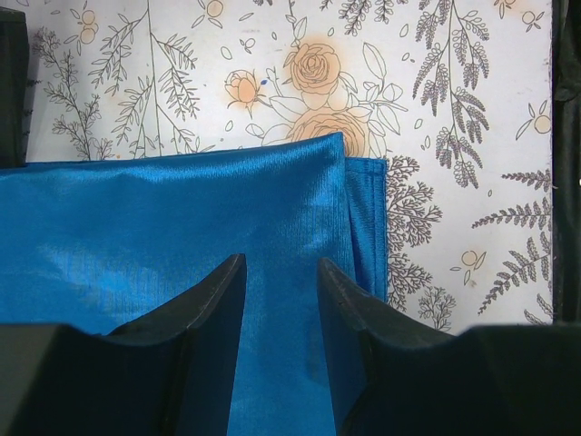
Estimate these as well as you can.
### What's the camera's distance to the smooth blue cloth @ [182, 227] in m? Leave out the unit.
0.188

### distance from camera to the point at [204, 59] in m? Leave out the unit.
0.193

### For this image, determine the depth of the point at [290, 246]. Use m. Leave out the unit.
0.181

### distance camera the point at [534, 34]
Use m. Leave out the unit.
0.170

### Between the point at [361, 184] and the smooth blue cloth @ [182, 227], how far is it in m? Leave out the unit.
0.096

### Find the depth of the point at [296, 309]. Use m. Leave out the unit.
0.184

### What's the camera's distance to the point at [320, 81] in m? Leave out the unit.
0.185

